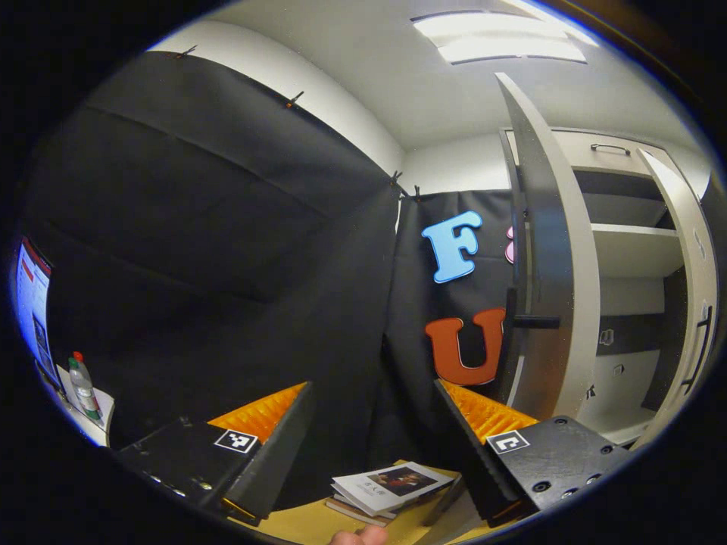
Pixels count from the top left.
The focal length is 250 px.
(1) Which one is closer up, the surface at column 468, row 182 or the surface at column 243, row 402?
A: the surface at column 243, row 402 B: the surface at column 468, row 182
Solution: A: the surface at column 243, row 402
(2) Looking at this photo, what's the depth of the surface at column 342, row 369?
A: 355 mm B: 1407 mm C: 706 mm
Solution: C: 706 mm
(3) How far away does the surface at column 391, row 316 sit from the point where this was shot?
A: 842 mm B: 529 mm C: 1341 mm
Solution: A: 842 mm
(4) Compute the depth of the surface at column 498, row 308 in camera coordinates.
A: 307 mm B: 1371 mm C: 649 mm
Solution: C: 649 mm
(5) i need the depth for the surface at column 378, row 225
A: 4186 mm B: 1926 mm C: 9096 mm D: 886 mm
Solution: D: 886 mm
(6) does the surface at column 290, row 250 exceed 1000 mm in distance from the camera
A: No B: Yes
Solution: A: No
